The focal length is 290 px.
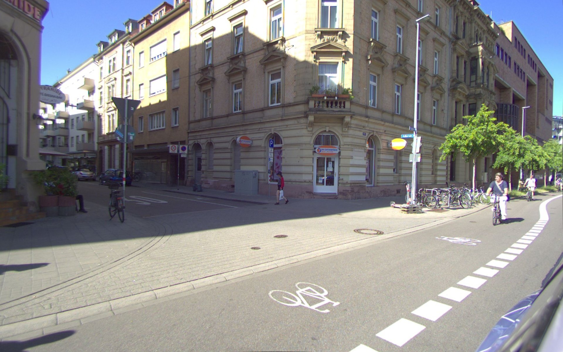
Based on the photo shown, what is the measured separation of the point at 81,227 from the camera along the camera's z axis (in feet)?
24.5

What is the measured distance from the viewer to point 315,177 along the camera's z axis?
19.3 meters

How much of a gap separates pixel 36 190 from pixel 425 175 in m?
22.7

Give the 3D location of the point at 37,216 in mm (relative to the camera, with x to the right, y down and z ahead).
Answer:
(-6973, 1229, 8441)

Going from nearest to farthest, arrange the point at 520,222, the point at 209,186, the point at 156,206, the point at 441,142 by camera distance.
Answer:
1. the point at 520,222
2. the point at 156,206
3. the point at 209,186
4. the point at 441,142

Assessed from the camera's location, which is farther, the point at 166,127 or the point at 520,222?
the point at 166,127

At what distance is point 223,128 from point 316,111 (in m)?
8.18

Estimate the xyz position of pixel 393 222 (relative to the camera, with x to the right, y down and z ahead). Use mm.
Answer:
(3669, 1521, 9219)

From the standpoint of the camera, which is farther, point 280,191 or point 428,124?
point 428,124

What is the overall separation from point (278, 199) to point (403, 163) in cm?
1064

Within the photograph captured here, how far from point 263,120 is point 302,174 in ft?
14.3

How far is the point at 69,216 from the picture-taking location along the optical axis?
8.88 m

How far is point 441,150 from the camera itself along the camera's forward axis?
931 inches

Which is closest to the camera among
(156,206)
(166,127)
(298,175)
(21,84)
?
(21,84)

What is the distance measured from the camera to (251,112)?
19077mm

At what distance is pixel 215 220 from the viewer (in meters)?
9.13

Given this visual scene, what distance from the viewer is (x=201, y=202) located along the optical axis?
1439cm

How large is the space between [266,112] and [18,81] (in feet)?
39.0

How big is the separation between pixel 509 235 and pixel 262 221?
6.67 metres

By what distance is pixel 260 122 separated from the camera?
1840cm

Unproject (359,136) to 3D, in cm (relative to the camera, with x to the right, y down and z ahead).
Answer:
(465, -198, 1654)

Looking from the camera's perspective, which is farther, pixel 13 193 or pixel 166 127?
pixel 166 127

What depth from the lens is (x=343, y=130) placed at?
636 inches
